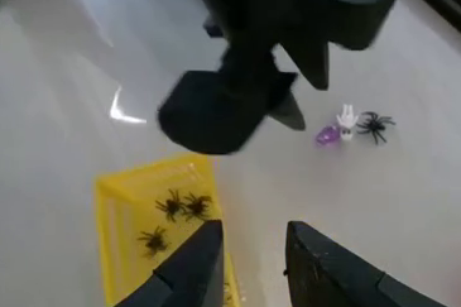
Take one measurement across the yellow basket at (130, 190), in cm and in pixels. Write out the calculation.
Real size: about 11.6 cm
Edges: (99, 240), (221, 215)
Size in the image = sqrt((221 - 99)^2 + (240 - 215)^2) = 125 px
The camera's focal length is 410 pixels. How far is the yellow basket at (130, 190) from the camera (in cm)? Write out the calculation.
Depth = focal length * real size / size in the image = 410 * 11.6 / 125 = 38.0 cm
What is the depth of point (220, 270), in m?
0.085
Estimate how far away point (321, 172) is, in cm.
39.1
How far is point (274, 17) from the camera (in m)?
0.219
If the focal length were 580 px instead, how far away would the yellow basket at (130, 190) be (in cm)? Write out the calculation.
Depth = focal length * real size / size in the image = 580 * 11.6 / 125 = 53.8 cm
